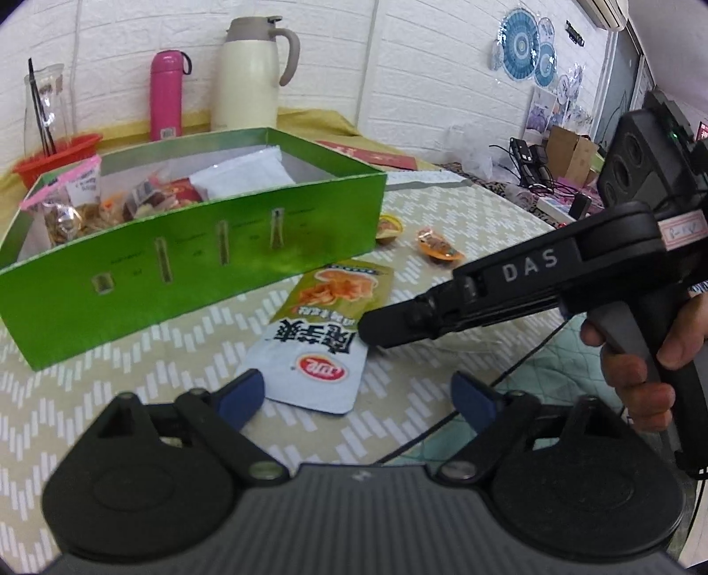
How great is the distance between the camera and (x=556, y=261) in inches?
3.61

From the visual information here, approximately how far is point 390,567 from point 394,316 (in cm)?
12.4

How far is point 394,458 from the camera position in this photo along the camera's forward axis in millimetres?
136

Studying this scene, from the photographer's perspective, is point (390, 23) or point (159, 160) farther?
point (390, 23)

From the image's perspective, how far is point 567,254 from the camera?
0.090 meters

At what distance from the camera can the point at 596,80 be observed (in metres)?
1.307

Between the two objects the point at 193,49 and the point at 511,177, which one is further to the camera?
the point at 511,177

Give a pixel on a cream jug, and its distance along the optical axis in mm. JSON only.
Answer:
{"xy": [249, 74], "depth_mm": 458}

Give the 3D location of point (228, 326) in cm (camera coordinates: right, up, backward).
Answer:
(-8.1, -1.9, -18.4)

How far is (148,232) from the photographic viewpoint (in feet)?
0.458

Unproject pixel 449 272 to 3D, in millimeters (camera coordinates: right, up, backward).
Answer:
(72, 18, -272)

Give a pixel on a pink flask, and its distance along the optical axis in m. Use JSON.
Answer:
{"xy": [164, 95], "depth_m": 0.417}

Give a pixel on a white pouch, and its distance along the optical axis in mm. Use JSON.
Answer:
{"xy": [242, 172], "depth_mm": 225}

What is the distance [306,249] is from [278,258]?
2.2 cm

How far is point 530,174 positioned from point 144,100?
1140mm

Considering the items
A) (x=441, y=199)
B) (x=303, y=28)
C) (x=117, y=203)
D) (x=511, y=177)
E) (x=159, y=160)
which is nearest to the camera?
(x=117, y=203)

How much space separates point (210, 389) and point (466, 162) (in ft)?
3.099

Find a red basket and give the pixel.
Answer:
[62, 154]

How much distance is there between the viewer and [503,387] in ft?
0.584

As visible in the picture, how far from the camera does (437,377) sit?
0.589ft

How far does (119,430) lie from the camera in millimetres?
67
